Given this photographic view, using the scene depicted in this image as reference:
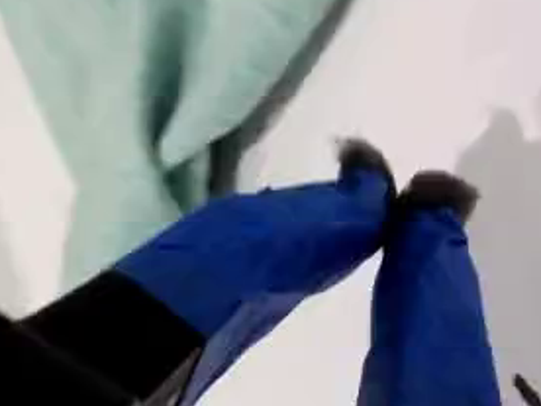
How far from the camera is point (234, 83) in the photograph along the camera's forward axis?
0.250m

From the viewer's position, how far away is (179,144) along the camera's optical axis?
0.850ft

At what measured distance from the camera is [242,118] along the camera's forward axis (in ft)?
0.835

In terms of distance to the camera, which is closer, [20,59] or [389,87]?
[389,87]

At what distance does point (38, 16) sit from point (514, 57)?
0.198 m

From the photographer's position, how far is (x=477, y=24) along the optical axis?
0.212 m

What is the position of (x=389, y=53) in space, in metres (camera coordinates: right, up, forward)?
(0.028, 0.036, 0.232)

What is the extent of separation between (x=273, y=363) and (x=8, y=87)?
17.5 cm

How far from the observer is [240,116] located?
0.833 feet

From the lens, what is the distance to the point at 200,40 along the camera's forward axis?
262 mm

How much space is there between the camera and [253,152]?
0.269 metres

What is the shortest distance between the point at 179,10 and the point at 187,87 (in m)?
0.021

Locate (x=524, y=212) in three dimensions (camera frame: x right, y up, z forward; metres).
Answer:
(0.054, -0.002, 0.200)

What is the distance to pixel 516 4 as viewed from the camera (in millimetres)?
204

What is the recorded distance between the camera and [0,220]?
1.255ft

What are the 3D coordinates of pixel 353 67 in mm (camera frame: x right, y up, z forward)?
(21, 34, 241)

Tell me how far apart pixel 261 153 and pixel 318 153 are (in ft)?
0.075

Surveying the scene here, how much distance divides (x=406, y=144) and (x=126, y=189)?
3.08 inches

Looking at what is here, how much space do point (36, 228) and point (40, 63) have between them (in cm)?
5.9

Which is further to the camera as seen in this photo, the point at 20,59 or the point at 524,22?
the point at 20,59
